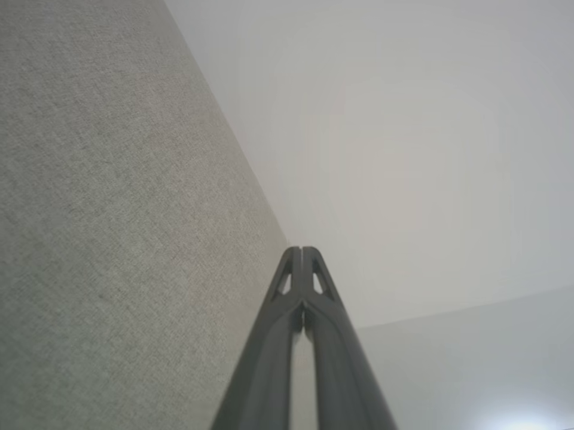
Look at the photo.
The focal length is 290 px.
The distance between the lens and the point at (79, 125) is 18.4 cm.
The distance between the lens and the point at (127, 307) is 17.7 cm.
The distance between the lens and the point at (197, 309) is 22.3 cm.
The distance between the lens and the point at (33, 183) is 15.2 cm.
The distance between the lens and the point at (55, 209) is 15.8 cm.
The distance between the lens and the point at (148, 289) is 19.2 cm.
